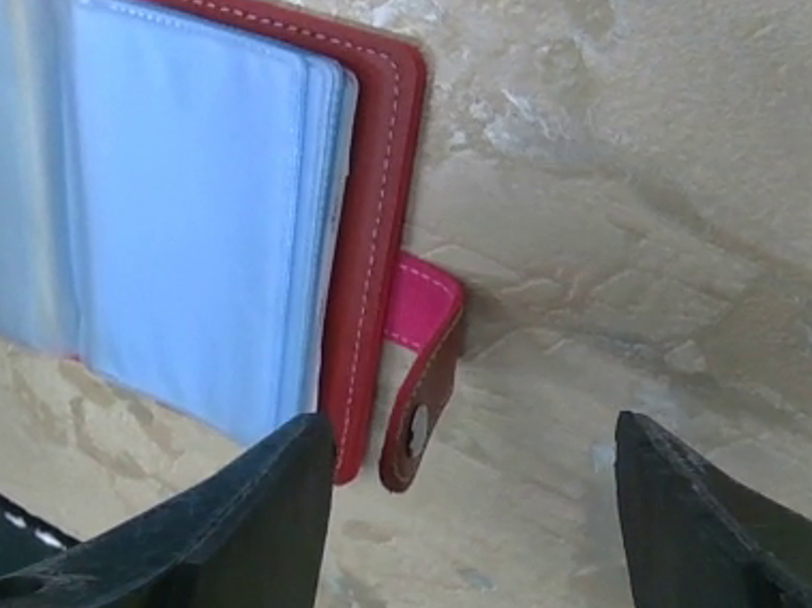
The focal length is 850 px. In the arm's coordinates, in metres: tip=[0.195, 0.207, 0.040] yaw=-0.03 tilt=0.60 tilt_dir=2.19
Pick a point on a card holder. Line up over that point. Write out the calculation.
Card holder: pixel (191, 266)
Spot straight below the gripper: (526, 364)
Error right in the picture ≈ -0.074 m
Error up in the picture ≈ 0.015 m
Picture right, in the arm's axes = (cos(yaw), sin(yaw)) = (cos(-0.03), sin(-0.03)) = (1.000, -0.030)
Picture up, in the arm's axes = (-sin(yaw), cos(yaw)) = (0.030, 1.000)
Move = error right × picture right + error up × picture up = -0.074 × (1.000, -0.030) + 0.015 × (0.030, 1.000) = (-0.074, 0.017) m
Goal = tip + move = (0.195, 0.207) + (-0.074, 0.017) = (0.121, 0.224) m
Length of the move = √((-0.074)² + 0.017²) = 0.076 m
Lined up before moving (within 0.02 m)? 0.076 ≥ 0.02, so no
